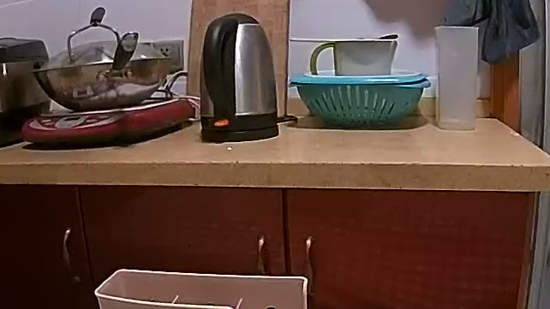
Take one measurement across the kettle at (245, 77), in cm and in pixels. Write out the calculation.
Physical size: about 13.9 cm
Edges: (201, 77), (275, 77)
Size in the image = 275 - 201 = 74 px
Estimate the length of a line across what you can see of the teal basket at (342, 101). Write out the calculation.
Physical size: about 24.0 cm
Edges: (302, 101), (419, 100)
Size in the image = sqrt((419 - 302)^2 + (101 - 100)^2) = 117 px
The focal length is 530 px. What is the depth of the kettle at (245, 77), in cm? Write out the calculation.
Depth = focal length * physical size / size in the image = 530 * 13.9 / 74 = 99.6 cm
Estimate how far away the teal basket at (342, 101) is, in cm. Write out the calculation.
Depth = focal length * physical size / size in the image = 530 * 24.0 / 117 = 108.7 cm
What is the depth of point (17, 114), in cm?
103.7
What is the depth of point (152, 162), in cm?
78.8
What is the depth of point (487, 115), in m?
1.253
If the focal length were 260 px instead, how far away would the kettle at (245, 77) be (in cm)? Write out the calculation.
Depth = focal length * physical size / size in the image = 260 * 13.9 / 74 = 48.8 cm
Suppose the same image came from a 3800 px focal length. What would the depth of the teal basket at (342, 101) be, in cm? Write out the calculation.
Depth = focal length * physical size / size in the image = 3800 * 24.0 / 117 = 779.5 cm
